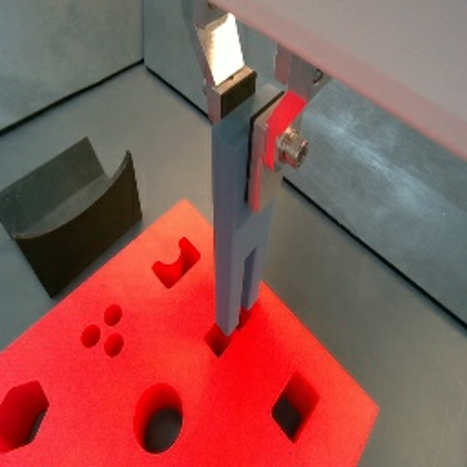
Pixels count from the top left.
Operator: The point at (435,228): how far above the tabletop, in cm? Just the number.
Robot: 4.2
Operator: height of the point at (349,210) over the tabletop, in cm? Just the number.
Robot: 1.5
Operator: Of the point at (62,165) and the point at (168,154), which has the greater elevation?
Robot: point at (62,165)
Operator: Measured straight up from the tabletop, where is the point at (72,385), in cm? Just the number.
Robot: 4.9
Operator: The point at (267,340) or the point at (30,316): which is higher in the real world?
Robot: point at (267,340)
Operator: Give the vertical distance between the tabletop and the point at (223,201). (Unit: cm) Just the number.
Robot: 16.6
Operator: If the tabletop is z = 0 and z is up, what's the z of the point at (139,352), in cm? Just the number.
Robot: 4.9
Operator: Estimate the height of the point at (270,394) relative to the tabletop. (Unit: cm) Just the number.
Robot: 4.9
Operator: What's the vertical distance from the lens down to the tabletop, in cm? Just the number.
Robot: 27.1
